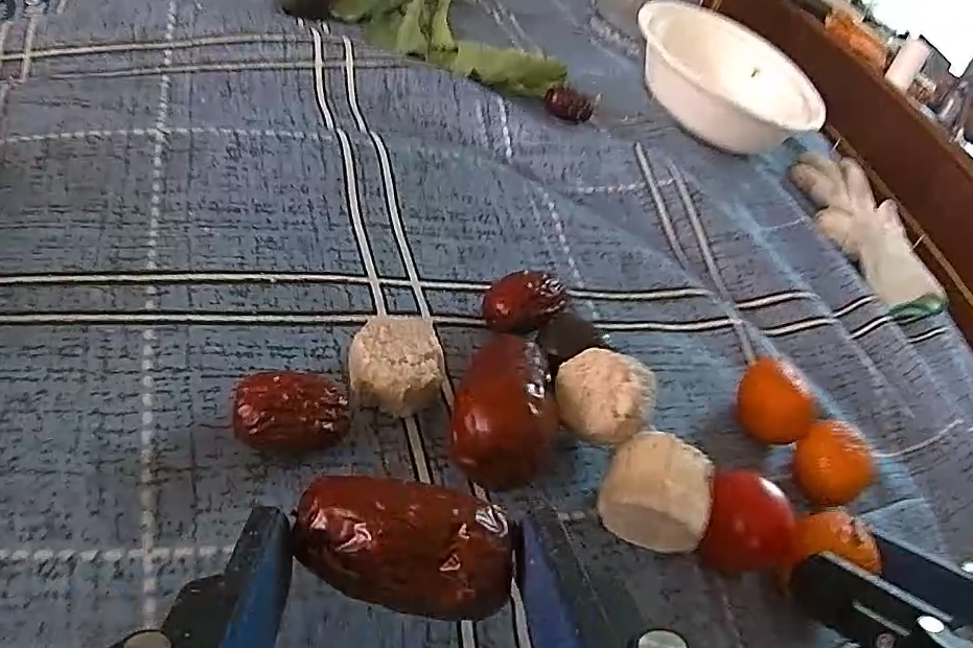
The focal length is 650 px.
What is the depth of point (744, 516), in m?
0.162
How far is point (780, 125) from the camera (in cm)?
33.8
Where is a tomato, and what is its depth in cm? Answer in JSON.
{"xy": [753, 522], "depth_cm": 16.1}
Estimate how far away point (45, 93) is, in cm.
22.6
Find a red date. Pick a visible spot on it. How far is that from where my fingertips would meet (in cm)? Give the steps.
Where the fingertips would meet: pixel (403, 523), depth ≈ 13.1 cm
Red date: pixel (398, 546), depth ≈ 10.8 cm
Ahead = object depth - fingertip depth = 10.8 - 13.1 = -2.3 cm
Right of the fingertips ≈ -0.1 cm
Down from the fingertips ≈ -0.2 cm
Distance = √(ahead² + right² + down²) = √((-2.3)² + (-0.1)² + (-0.2)²) = 2.3 cm
